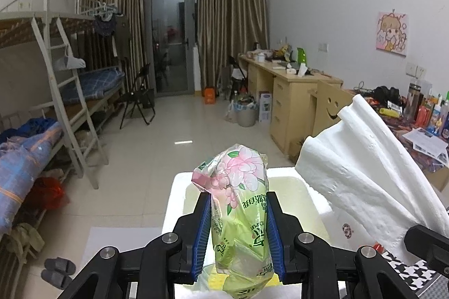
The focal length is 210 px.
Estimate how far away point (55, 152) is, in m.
1.182
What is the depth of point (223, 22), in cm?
306.3
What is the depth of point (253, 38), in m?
3.295
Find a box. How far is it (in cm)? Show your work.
Pixel: (264, 113)
Endpoints: (264, 123), (266, 92)
Apparent span = √((266 - 264)² + (123 - 92)²) = 31 px
Real span ≈ 37.4 cm
Depth = focal length × real span / apparent span = 210 × 37.4 / 31 = 253.4 cm
